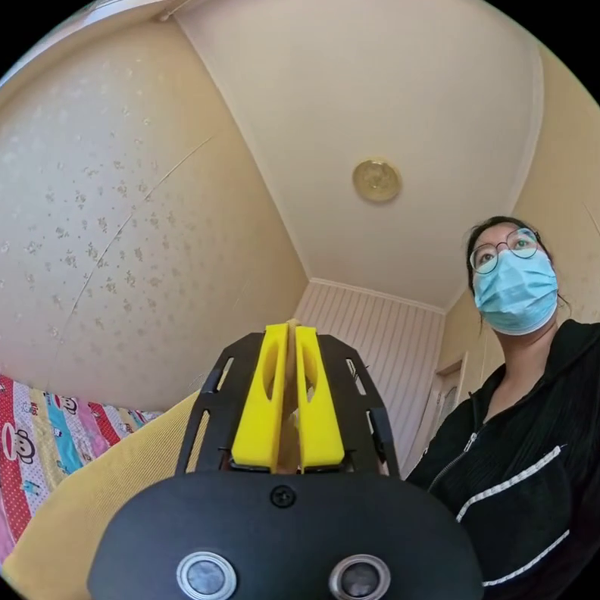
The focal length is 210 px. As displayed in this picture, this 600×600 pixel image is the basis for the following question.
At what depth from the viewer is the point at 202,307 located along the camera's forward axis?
1.578m

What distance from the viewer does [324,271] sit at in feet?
9.825

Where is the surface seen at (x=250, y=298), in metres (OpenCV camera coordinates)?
(-0.492, -0.025, 2.097)

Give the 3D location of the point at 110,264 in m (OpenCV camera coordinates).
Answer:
(-1.022, -0.233, 0.881)

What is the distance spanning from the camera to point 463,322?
198.4 cm

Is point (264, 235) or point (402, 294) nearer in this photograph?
point (264, 235)

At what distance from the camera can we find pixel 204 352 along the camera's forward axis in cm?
167.8

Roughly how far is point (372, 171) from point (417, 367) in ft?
7.496

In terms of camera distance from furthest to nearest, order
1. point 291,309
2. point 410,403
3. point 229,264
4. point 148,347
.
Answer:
1. point 291,309
2. point 410,403
3. point 229,264
4. point 148,347

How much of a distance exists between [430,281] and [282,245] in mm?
1801

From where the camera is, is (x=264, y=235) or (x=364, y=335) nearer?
(x=264, y=235)

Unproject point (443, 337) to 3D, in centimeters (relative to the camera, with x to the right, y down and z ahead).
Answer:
(196.1, 44.8, 250.3)

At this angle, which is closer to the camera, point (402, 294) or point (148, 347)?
point (148, 347)

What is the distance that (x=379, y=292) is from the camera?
9.760ft

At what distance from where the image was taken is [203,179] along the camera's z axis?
1.286 metres

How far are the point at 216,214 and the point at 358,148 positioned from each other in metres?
1.155

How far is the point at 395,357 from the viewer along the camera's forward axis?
8.282 ft

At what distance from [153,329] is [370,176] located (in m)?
1.945

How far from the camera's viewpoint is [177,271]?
130.7 centimetres

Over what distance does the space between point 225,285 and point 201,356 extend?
2.098 ft

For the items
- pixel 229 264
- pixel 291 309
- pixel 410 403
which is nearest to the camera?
pixel 229 264

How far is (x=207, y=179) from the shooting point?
1318mm

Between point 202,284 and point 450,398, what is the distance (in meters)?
2.704
